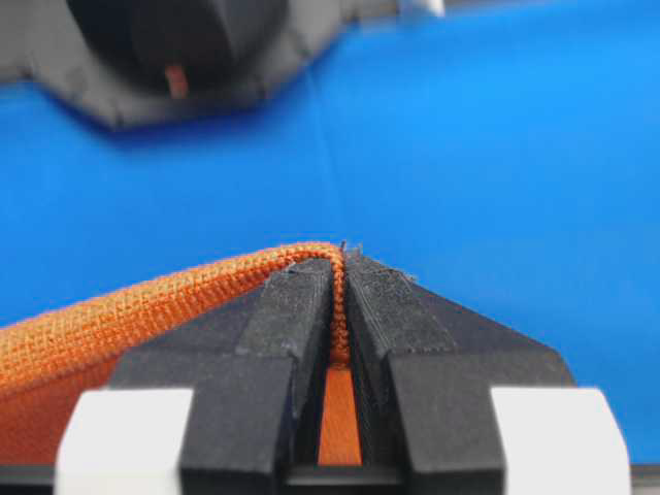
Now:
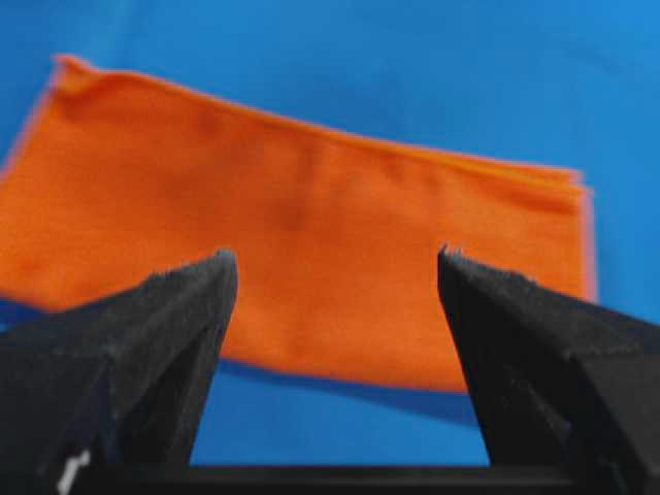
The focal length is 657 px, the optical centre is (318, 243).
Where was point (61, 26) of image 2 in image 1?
out of view
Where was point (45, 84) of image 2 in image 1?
out of view
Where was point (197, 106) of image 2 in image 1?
out of view
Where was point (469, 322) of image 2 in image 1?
on the gripper
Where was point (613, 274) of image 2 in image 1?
out of view
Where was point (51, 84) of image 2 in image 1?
out of view
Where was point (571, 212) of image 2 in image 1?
out of view
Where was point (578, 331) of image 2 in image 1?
on the gripper
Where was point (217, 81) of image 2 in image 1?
out of view
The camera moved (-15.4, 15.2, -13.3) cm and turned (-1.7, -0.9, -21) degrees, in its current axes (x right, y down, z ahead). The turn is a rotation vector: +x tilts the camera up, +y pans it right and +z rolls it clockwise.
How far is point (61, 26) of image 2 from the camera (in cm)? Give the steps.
In image 1: out of view, so can't triangulate
Estimated depth ~ 39.6 cm
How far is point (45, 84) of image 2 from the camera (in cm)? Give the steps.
In image 1: out of view, so can't triangulate
Estimated depth ~ 37.4 cm
